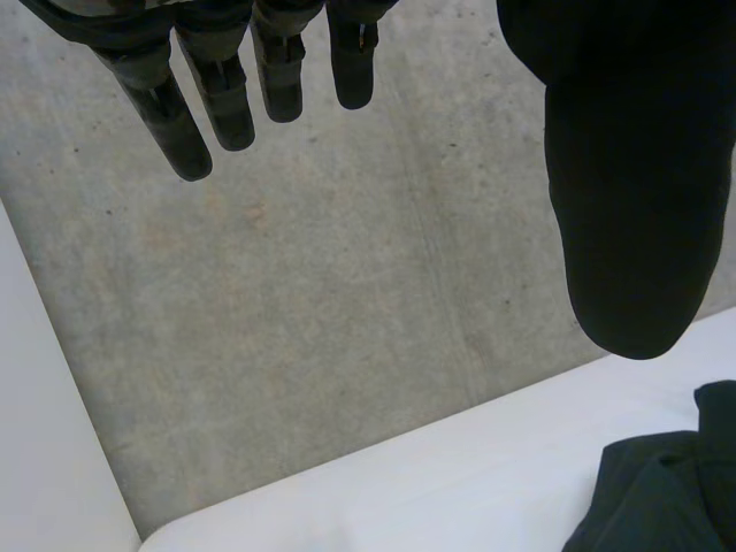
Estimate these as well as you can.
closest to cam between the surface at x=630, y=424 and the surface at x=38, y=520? the surface at x=38, y=520
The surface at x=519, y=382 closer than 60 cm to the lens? nope
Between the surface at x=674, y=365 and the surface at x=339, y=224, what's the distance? roughly 56.9 cm
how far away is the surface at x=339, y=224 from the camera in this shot roughly 69.3 cm
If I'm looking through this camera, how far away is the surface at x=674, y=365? roughly 70.4 cm
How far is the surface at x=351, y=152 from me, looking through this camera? roughly 68.5 cm
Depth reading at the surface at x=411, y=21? roughly 68.3 cm
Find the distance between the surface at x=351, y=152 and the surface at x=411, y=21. roughly 22.0 cm
